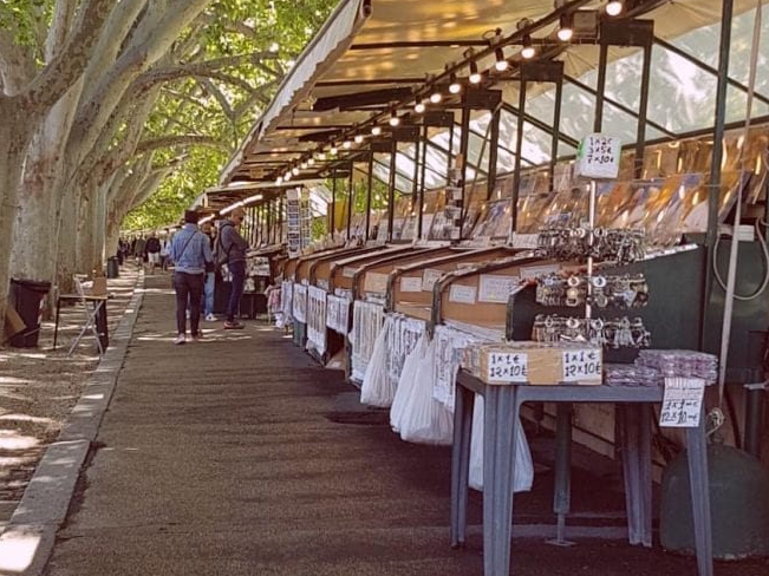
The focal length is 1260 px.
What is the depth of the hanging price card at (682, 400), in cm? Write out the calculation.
Endpoints: (681, 377), (681, 429)
Real size: about 21.7 cm
Apparent size = 429 - 377 = 52 px
Distance from the camera = focal length * real size / apparent size = 1260 * 21.7 / 52 = 525.8 cm
